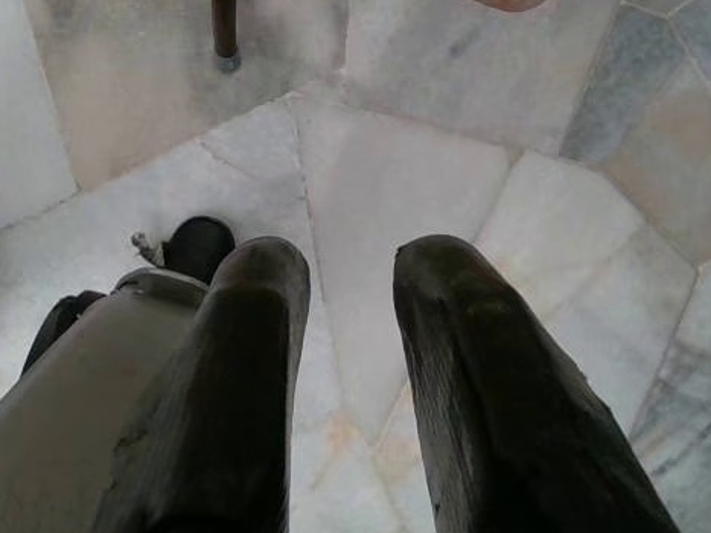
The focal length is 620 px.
**Question:** Which is further into the scene, the spot at <457, 343> or the marble tile floor at <436, 43>?
**Answer:** the marble tile floor at <436, 43>

**Question:** In this photo, does the spot at <658, 349> lie less than 540 millimetres from the point the shot was taken from?
**Answer:** no

**Question:** The spot at <355, 510>: less than 540 millimetres from camera?
**Answer:** no

